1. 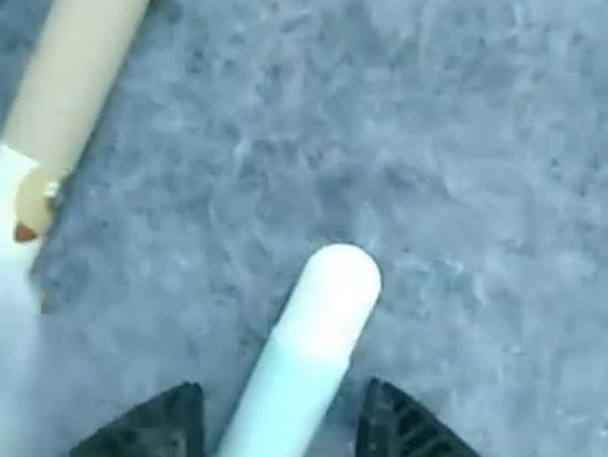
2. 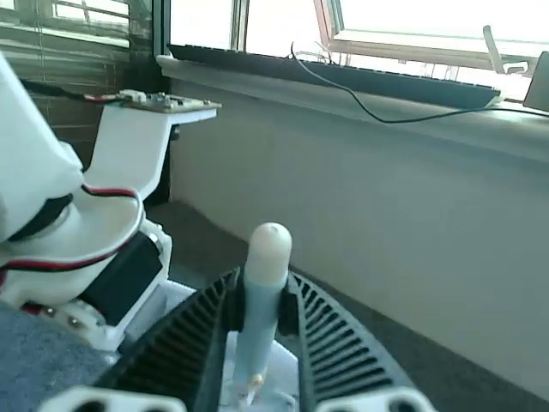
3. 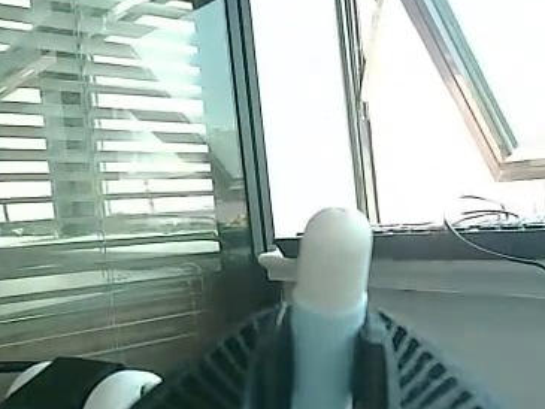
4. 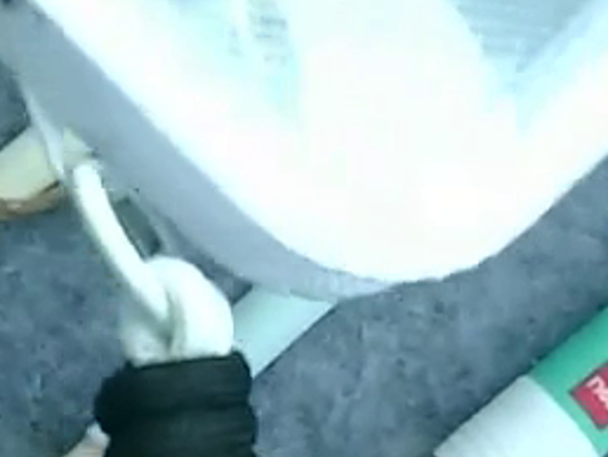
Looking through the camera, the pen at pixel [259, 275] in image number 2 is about 11.6 cm away.
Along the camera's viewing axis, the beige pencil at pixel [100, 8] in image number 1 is 10.3 cm out.
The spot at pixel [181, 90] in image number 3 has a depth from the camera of 86.2 cm.
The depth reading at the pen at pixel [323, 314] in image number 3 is 11.9 cm.
